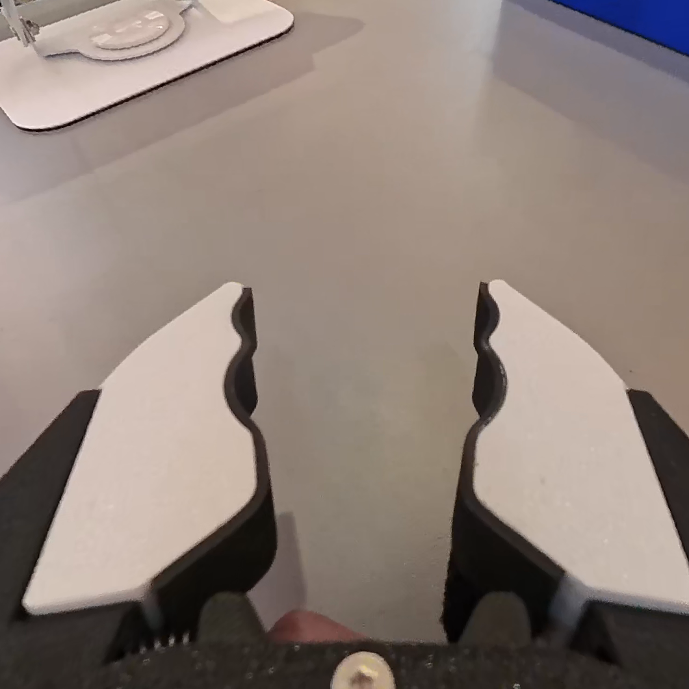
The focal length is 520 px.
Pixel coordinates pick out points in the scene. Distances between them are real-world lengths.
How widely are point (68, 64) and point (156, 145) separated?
5.80 inches

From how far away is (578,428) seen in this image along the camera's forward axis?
82 mm

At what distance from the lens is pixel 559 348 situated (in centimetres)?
9.9

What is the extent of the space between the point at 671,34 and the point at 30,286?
420mm

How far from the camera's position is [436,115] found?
32.0 cm

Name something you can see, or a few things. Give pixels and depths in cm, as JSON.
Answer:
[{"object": "grey tabletop", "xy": [422, 173], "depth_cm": 28.7}]

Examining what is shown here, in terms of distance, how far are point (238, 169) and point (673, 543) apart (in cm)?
29.4

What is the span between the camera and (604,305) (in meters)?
0.221

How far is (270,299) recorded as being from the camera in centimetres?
24.6

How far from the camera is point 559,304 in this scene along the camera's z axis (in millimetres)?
224

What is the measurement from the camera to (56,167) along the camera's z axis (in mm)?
329

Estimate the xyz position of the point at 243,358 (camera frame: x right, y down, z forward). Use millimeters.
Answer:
(-19, 2, 99)

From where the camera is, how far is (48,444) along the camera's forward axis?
0.272ft

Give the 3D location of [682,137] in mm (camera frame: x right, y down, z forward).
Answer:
(192, -118, 281)
